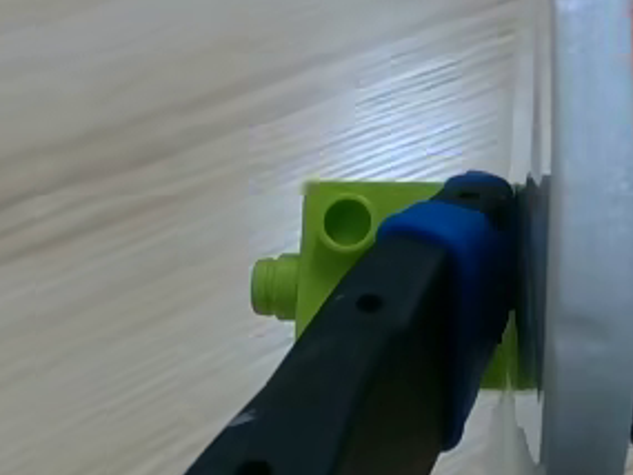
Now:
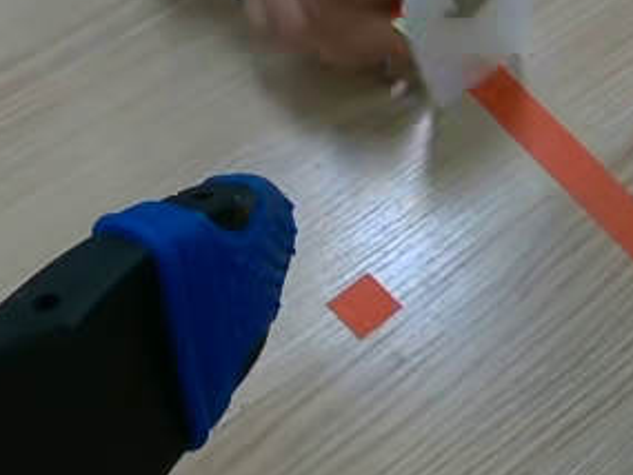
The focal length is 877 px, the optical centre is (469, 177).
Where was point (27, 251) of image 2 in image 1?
[228, 373]
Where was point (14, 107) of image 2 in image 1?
[217, 159]
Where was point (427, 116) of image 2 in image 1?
out of view
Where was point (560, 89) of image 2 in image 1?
out of view
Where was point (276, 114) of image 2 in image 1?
hidden
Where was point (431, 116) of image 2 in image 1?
out of view
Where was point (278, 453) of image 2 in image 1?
out of view
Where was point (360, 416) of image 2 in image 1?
out of view
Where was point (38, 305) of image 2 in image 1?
on the gripper
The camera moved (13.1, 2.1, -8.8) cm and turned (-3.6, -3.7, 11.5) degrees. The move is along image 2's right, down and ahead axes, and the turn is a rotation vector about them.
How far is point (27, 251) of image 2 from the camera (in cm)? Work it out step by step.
Match in image 1: (228, 373)
Lens distortion: small
With the camera's turn undone = (228, 373) rotated by (3.6, 3.7, -11.5) degrees = (327, 351)
Shift in x = 327 - 27 = 300 px
Pixels from centre = 327 - 469 = -142 px
Depth = (focal length · move right - pixels from centre · move ahead) / shift = (877 · 13.1 - (-142) · (-8.8)) / 300 = (11488.7 - 1249.6) / 300 = 10239.1 / 300 = 34.1 cm
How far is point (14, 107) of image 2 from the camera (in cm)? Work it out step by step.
Match in image 1: (217, 159)
Lens distortion: small
With the camera's turn undone = (217, 159) rotated by (3.6, 3.7, -11.5) degrees = (273, 149)
Shift in x = 273 - 14 = 259 px
Pixels from centre = 273 - 469 = -196 px
Depth = (focal length · move right - pixels from centre · move ahead) / shift = (877 · 13.1 - (-196) · (-8.8)) / 259 = (11488.7 - 1724.8) / 259 = 9763.9 / 259 = 37.7 cm
